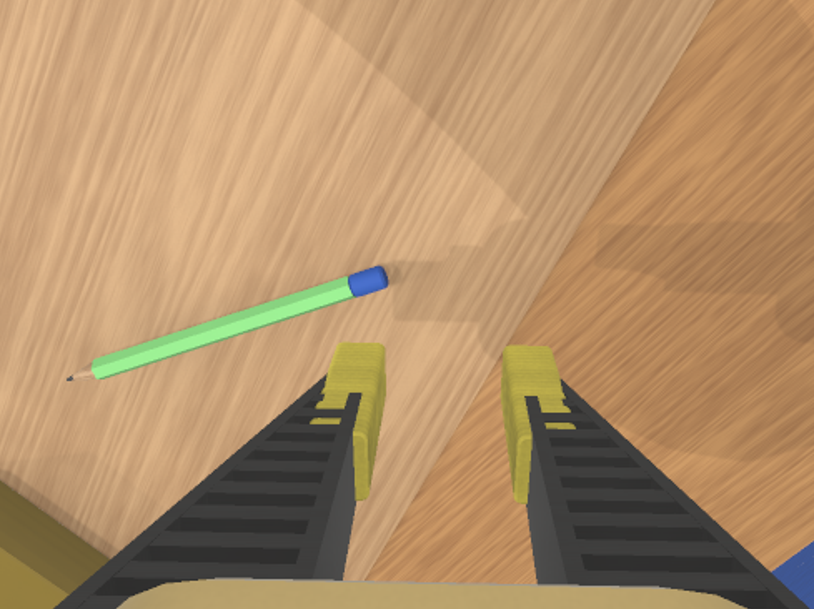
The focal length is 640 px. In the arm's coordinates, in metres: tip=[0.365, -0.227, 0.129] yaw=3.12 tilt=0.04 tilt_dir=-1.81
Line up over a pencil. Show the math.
Pencil: at (235, 325)
Going straight down, the gripper lands at: (443, 243)
Gap right in the image ≈ -0.078 m
Gap up in the image ≈ -0.032 m
Image right, in the arm's axes = (cos(yaw), sin(yaw)) = (cos(3.12), sin(3.12)) = (-1.000, 0.022)
Image up, in the arm's axes = (-sin(yaw), cos(yaw)) = (-0.022, -1.000)
Move = gap right · image right + gap up · image up = -0.078 · (-1.000, 0.022) + (-0.032) · (-0.022, -1.000) = (0.079, 0.030) m
Target = tip + move = (0.365, -0.227) + (0.079, 0.030) = (0.444, -0.197) m
Distance to move = √(0.079² + 0.030²) = 0.085 m
Lined up before the move (within 0.02 m)? 0.085 ≥ 0.02, so no
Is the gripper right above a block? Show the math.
Block: at (24, 556)
Going straight down, the gripper lands at: (443, 243)
Gap right in the image ≈ -0.168 m
Gap up in the image ≈ -0.130 m
Image right, in the arm's axes = (cos(yaw), sin(yaw)) = (cos(3.12), sin(3.12)) = (-1.000, 0.022)
Image up, in the arm's axes = (-sin(yaw), cos(yaw)) = (-0.022, -1.000)
Move = gap right · image right + gap up · image up = -0.168 · (-1.000, 0.022) + (-0.130) · (-0.022, -1.000) = (0.171, 0.126) m
Target = tip + move = (0.365, -0.227) + (0.171, 0.126) = (0.536, -0.101) m
Distance to move = √(0.171² + 0.126²) = 0.212 m
Lined up (within 0.02 m)? 0.212 ≥ 0.02, so no
